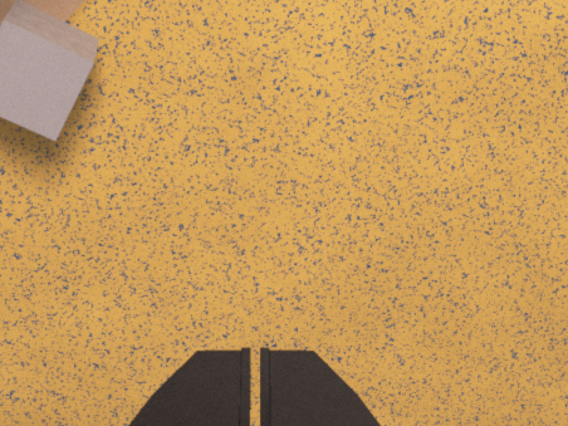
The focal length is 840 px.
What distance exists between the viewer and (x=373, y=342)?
0.478m

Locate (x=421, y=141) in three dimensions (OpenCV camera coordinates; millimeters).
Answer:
(70, -36, 427)

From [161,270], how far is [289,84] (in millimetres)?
118

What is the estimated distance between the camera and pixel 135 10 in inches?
14.84

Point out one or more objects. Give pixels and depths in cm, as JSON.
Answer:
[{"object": "cube", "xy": [34, 69], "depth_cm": 34.2}]

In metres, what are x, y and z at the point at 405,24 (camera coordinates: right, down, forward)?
(0.057, -0.089, 0.398)

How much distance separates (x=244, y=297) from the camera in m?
0.453

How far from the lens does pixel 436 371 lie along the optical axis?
49.4cm

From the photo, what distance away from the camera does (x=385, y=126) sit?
0.420 m

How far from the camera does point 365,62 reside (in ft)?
1.324

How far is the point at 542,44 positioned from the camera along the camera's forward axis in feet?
1.353

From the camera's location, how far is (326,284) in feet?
1.498
